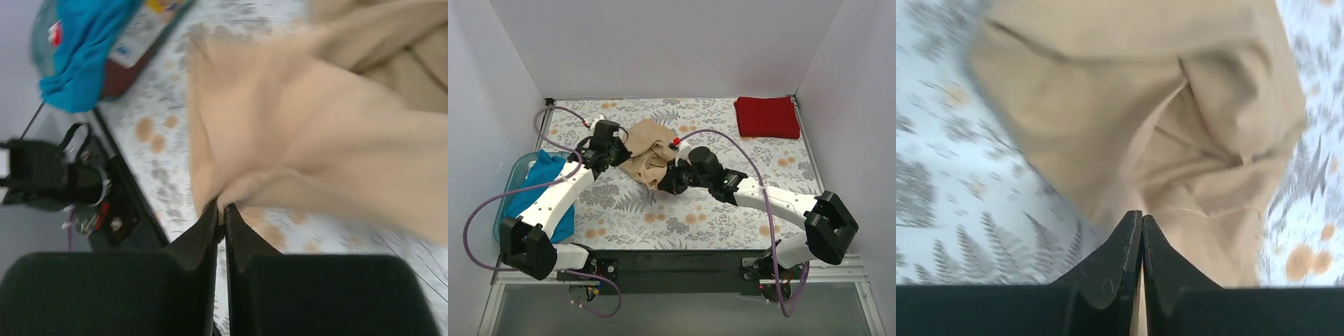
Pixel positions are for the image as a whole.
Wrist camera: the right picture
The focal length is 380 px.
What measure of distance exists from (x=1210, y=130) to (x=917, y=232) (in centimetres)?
22.8

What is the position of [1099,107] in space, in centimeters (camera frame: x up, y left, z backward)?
(4.6, 1.5, -29.3)

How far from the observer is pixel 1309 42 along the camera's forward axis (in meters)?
0.39

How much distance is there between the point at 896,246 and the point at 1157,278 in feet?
0.81

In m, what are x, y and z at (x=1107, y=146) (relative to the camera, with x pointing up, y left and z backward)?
(0.017, 0.009, -0.300)

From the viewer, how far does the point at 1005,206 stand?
0.29 meters

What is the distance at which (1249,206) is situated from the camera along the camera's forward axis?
0.34m

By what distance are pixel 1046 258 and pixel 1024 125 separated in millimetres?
109

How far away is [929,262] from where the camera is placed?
27.8 cm

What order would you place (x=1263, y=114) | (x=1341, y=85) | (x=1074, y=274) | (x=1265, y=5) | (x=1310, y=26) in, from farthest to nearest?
(x=1341, y=85) → (x=1310, y=26) → (x=1265, y=5) → (x=1263, y=114) → (x=1074, y=274)

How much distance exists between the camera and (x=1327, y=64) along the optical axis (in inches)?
15.74

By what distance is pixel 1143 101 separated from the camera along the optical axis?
29.1 centimetres

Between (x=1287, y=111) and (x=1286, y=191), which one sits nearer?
(x=1287, y=111)

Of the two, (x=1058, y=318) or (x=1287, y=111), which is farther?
(x=1287, y=111)

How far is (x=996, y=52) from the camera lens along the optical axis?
0.839ft

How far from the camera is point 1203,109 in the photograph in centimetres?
28.9

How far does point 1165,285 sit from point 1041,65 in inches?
9.11
